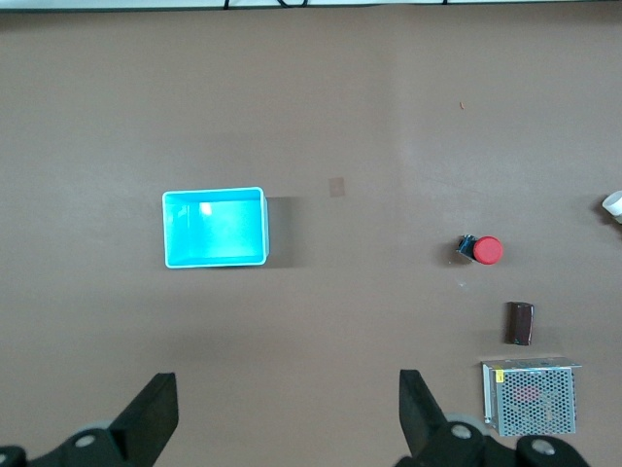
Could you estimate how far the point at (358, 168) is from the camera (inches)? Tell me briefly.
The point at (358, 168) is at a depth of 23.0 inches.
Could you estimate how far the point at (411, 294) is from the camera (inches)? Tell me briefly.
The point at (411, 294) is at a depth of 23.0 inches.
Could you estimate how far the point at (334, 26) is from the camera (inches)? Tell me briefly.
The point at (334, 26) is at a depth of 22.9 inches.
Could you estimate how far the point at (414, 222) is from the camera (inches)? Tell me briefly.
The point at (414, 222) is at a depth of 22.9 inches.
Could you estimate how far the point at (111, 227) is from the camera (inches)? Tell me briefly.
The point at (111, 227) is at a depth of 23.7 inches.
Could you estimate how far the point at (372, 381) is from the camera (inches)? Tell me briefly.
The point at (372, 381) is at a depth of 23.2 inches.
